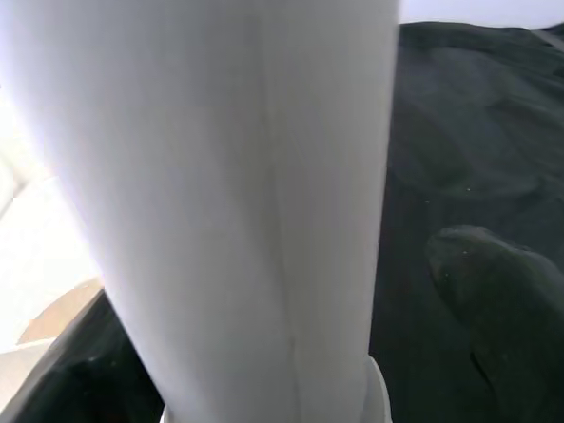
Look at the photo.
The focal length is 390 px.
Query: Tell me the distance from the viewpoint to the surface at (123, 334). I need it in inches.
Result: 2.5 in
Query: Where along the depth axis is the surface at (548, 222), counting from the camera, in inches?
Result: 8.6 in
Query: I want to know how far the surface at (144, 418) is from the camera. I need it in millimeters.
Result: 65 mm
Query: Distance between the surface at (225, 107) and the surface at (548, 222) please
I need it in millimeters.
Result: 239 mm
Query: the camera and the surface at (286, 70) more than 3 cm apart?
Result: Yes
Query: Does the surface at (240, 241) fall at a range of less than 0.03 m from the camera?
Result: No
